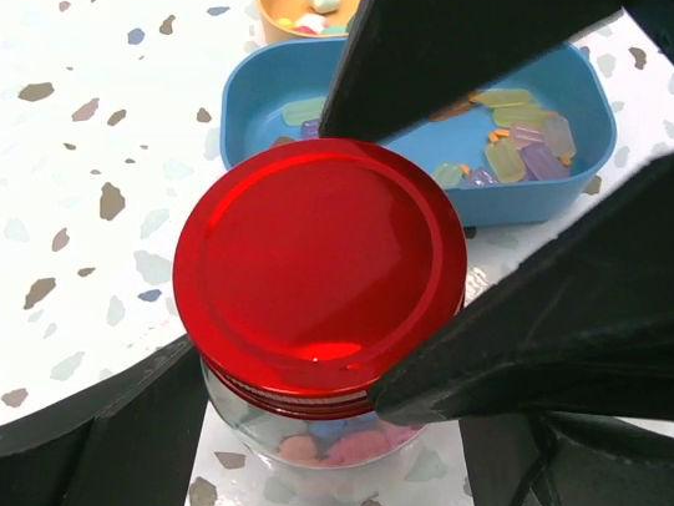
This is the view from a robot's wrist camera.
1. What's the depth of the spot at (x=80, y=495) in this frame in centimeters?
7.7
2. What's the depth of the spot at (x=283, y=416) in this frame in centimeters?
9.6
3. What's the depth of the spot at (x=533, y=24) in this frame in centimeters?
11.2
